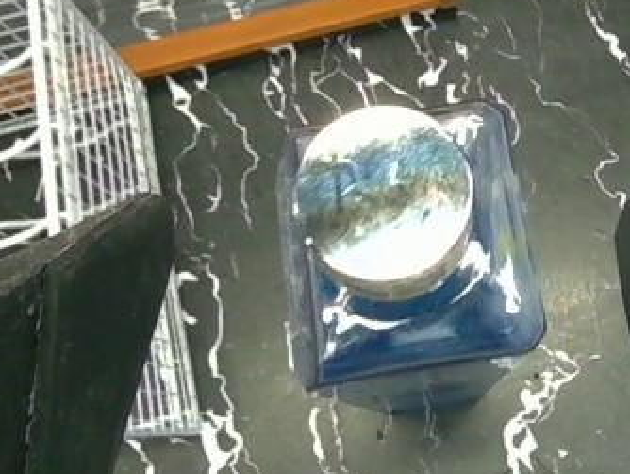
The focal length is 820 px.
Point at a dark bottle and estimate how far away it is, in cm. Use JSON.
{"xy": [406, 257], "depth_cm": 14.4}
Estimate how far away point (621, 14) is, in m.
0.51
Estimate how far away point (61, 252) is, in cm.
10.9
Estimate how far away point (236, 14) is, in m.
0.51
